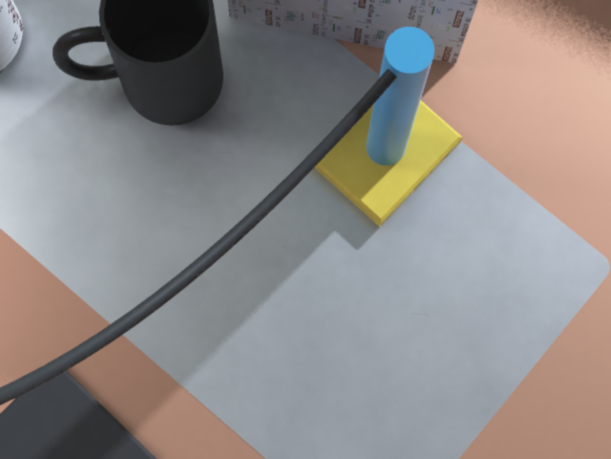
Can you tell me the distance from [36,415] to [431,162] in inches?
12.07

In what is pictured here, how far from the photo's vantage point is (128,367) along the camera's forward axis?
2.840ft

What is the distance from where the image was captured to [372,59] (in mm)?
916

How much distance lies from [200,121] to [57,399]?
210 mm

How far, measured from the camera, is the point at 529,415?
0.86 m

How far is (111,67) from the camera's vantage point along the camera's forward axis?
879 millimetres

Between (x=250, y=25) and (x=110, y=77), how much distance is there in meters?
0.11

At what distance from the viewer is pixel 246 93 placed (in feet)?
2.98

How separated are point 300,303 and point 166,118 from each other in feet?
0.50

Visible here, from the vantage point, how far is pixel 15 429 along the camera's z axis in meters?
0.84

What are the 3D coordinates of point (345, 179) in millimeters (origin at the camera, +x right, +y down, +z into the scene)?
(26, -33, 881)

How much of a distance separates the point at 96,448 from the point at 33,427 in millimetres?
42

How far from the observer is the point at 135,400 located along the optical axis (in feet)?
2.83

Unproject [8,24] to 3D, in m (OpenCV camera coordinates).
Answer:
(-0.196, -0.135, 0.871)

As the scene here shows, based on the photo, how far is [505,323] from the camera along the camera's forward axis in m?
0.88

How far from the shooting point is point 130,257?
882mm

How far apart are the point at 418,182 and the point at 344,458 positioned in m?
0.19

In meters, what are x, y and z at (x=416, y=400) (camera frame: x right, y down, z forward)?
(0.073, 0.111, 0.863)
